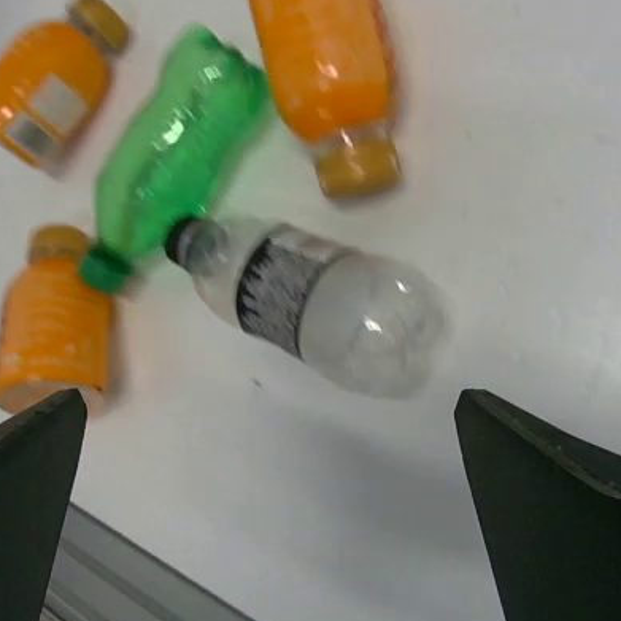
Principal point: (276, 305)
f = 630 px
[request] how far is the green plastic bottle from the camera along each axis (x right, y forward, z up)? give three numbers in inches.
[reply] (-2.4, 13.8, 3.1)
